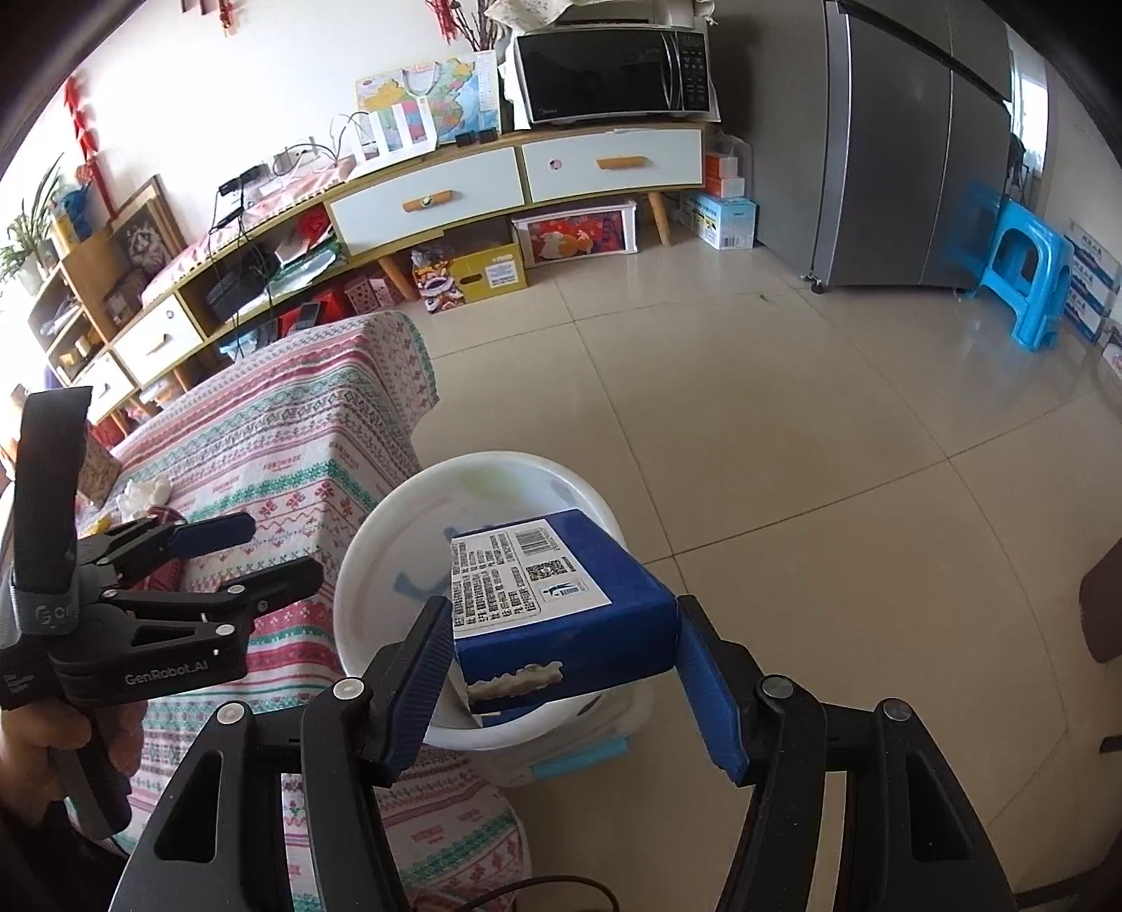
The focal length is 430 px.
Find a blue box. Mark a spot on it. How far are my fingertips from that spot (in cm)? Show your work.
Where the fingertips would meet: at (567, 612), depth ≈ 12.9 cm
Blue box: at (555, 612), depth ≈ 10.2 cm
Ahead = object depth - fingertip depth = 10.2 - 12.9 = -2.7 cm
Right of the fingertips ≈ -0.3 cm
Down from the fingertips ≈ -0.8 cm
Straight-line distance = √(ahead² + right² + down²) = √((-2.7)² + (-0.3)² + (-0.8)²) = 2.8 cm
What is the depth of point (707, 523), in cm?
58.5
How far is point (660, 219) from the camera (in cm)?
103.3
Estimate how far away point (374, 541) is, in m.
0.28
